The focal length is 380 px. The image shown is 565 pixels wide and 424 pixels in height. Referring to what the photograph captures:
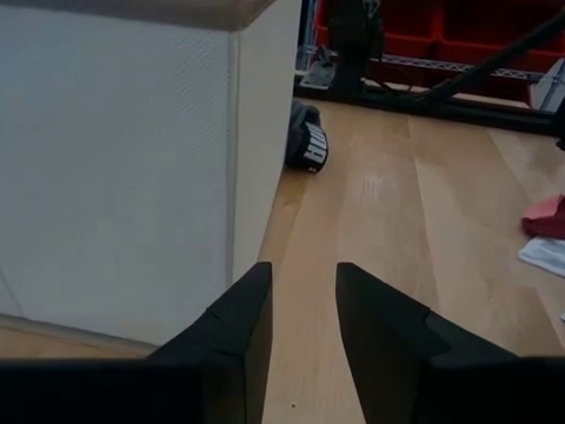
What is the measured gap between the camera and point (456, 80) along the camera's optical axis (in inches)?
24.45

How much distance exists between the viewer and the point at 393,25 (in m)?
1.707

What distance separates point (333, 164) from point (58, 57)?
14.20 inches

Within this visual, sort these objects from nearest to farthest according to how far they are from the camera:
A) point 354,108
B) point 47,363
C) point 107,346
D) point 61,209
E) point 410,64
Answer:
point 47,363, point 61,209, point 107,346, point 354,108, point 410,64

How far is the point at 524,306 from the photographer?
12.05 inches

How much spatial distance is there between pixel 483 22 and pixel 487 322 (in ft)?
6.207

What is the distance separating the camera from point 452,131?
0.606 metres

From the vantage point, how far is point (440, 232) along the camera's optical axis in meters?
0.379

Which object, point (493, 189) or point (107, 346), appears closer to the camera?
point (107, 346)

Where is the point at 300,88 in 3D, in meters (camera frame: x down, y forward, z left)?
(-0.217, 0.677, -0.032)

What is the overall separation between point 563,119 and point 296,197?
0.512 meters

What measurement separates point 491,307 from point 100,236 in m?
0.287

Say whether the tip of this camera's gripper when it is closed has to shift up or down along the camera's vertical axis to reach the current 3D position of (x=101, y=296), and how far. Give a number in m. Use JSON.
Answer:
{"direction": "down", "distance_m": 0.030}

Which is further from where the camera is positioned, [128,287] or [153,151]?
[128,287]

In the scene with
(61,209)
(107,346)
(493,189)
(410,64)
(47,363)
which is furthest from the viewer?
(410,64)

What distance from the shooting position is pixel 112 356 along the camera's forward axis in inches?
9.18

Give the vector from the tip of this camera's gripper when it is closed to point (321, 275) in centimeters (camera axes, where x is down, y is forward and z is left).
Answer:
(3.1, 20.4, -2.5)

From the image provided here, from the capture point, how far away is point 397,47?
5.616ft

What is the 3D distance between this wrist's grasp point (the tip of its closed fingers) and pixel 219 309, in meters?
0.039

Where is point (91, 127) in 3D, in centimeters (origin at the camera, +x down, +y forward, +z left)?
(-3.7, 16.3, 8.3)

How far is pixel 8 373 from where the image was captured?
34mm

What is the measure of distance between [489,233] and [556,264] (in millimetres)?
61

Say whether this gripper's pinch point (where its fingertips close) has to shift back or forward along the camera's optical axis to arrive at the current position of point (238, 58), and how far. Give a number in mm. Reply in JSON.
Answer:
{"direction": "forward", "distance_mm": 31}

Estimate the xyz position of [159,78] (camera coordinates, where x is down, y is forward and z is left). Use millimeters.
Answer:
(-52, 148, 48)

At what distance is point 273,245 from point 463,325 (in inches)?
6.33

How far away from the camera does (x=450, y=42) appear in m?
1.679

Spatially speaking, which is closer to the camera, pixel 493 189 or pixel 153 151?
pixel 153 151
